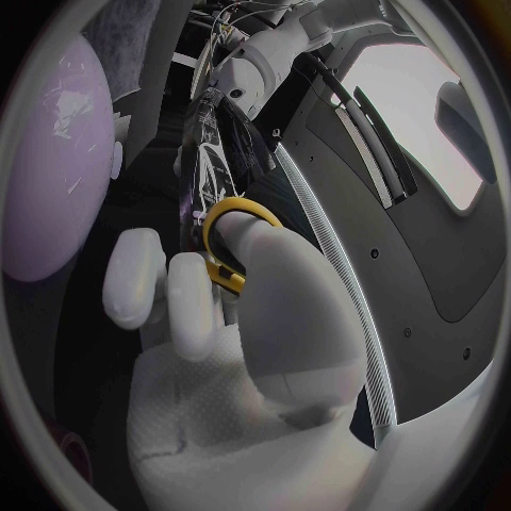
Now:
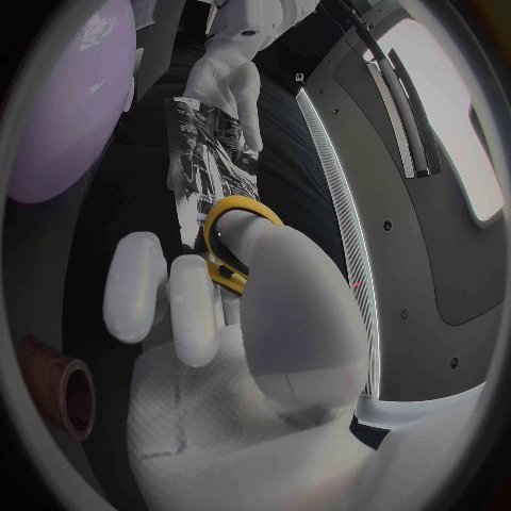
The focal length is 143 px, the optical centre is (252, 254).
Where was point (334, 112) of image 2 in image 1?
[310, 159]
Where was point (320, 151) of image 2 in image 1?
[301, 198]
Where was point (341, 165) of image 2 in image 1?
[322, 207]
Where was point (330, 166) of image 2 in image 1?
[312, 211]
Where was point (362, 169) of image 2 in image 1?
[342, 206]
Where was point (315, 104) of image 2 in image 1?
[292, 155]
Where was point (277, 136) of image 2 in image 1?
[259, 192]
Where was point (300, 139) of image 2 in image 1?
[281, 191]
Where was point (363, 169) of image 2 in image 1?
[343, 206]
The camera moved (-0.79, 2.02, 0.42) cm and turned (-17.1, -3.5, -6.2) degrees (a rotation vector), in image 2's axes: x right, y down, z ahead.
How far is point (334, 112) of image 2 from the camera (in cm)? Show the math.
Same point in image 1: (310, 159)
Lens distortion: too large to triangulate
Estimated depth ≈ 133.0 cm
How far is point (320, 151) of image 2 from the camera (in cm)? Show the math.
Same point in image 1: (301, 198)
Lens distortion: too large to triangulate
Estimated depth ≈ 151.1 cm
